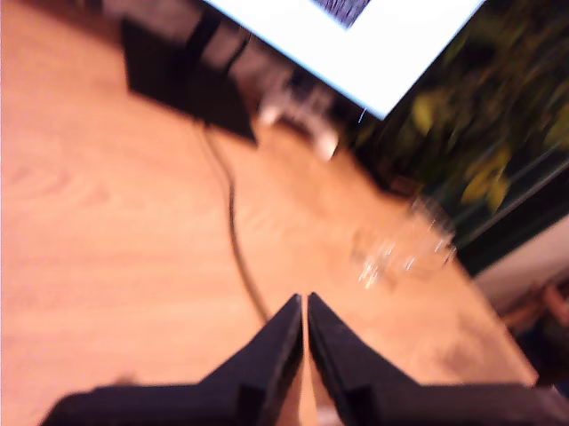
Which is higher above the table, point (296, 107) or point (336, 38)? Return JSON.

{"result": "point (336, 38)"}

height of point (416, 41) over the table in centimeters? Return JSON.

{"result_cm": 22.6}

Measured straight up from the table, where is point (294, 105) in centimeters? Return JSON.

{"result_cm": 3.7}

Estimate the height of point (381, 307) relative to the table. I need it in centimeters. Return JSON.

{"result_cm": 0.0}

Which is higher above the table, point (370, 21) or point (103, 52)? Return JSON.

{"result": "point (370, 21)"}

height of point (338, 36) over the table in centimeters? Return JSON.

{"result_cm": 16.9}

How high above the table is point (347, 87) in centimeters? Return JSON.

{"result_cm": 12.4}

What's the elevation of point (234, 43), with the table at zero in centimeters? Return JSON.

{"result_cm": 4.5}

